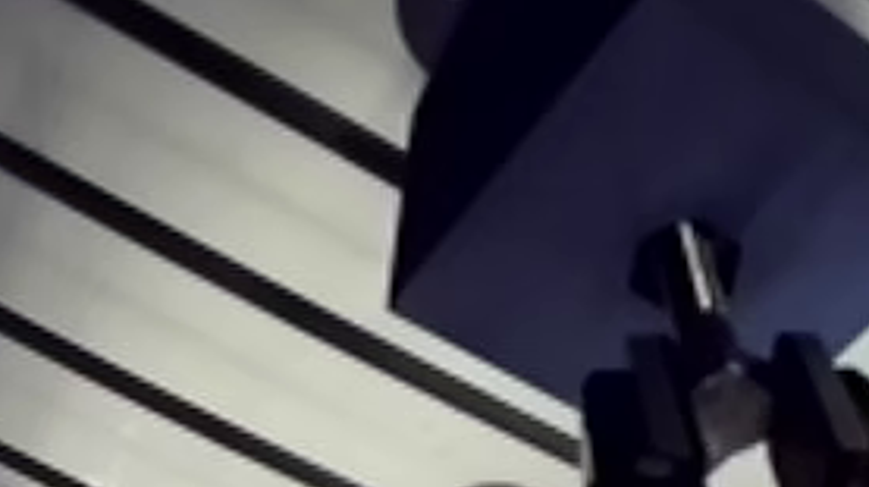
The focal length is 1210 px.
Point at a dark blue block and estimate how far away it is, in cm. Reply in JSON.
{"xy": [654, 92], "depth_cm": 18.5}
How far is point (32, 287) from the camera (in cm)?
29.5
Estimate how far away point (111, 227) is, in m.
0.285
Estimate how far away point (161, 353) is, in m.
0.308
